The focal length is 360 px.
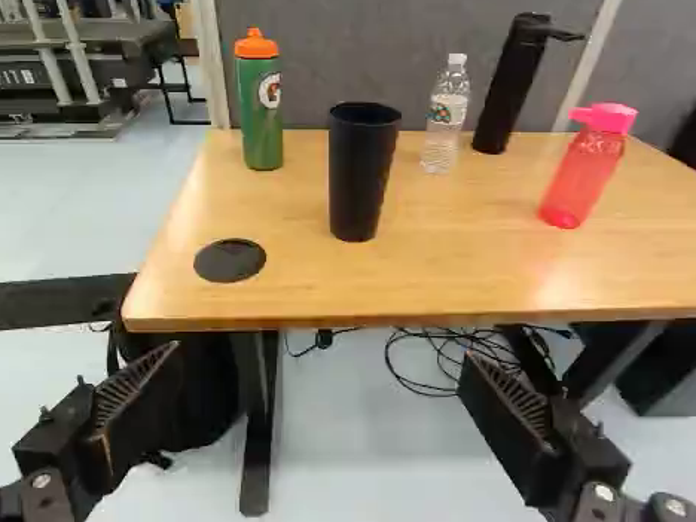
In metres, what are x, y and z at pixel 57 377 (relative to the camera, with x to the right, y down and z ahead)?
(-0.925, 0.369, 1.028)

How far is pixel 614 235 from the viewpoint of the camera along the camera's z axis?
1.973 feet

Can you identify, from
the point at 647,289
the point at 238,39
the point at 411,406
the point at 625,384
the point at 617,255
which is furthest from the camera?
the point at 625,384

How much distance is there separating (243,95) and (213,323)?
16.63 inches

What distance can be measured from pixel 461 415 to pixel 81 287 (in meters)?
1.494

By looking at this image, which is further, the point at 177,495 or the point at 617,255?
the point at 177,495

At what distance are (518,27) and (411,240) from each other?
0.466 meters

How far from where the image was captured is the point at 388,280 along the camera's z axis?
48.2 centimetres

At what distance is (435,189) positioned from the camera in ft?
2.243

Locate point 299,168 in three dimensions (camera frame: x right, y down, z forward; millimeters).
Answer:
(-101, -186, 720)

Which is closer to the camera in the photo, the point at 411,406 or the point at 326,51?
the point at 326,51

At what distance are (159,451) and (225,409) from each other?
0.191m

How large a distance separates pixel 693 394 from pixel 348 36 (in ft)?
4.398

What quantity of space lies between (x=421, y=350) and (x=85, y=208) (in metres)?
1.914

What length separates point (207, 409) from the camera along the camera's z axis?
0.861 metres

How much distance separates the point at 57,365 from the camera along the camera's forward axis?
1.062 m

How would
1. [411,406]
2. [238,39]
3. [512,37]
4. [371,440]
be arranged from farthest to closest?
[411,406] > [371,440] > [238,39] > [512,37]

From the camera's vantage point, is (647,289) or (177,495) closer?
(647,289)

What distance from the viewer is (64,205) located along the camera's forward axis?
1863mm

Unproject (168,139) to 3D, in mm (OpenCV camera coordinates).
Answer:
(-1411, -955, 2705)

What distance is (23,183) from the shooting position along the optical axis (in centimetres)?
202.5

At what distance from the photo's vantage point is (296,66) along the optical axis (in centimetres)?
82.1

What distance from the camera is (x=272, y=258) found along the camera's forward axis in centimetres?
50.0
